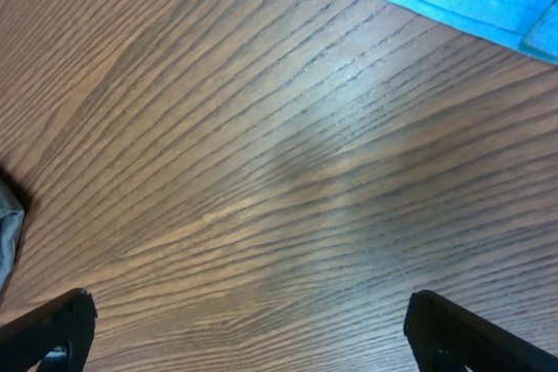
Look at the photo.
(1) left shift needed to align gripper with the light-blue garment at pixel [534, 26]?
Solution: No
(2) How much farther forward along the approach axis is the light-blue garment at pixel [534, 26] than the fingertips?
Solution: 7.5 centimetres
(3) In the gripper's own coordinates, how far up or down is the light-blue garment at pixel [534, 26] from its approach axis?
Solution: Up: 7.3 centimetres
